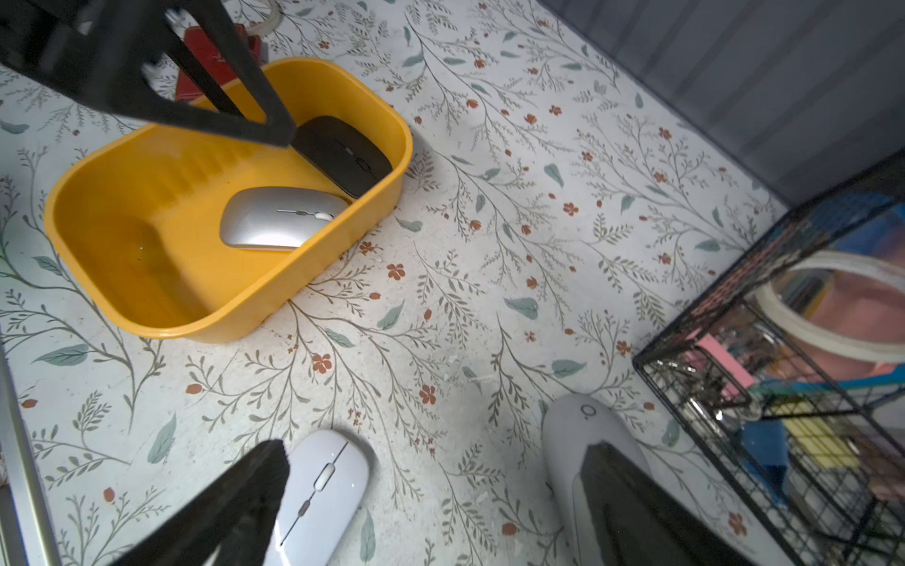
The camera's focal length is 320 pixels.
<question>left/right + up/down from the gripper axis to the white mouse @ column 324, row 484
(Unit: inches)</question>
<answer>Move the gripper 2.9 in to the left and 4.5 in down.</answer>
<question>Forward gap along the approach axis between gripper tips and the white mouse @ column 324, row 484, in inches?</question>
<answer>The white mouse @ column 324, row 484 is 2.5 in ahead.</answer>
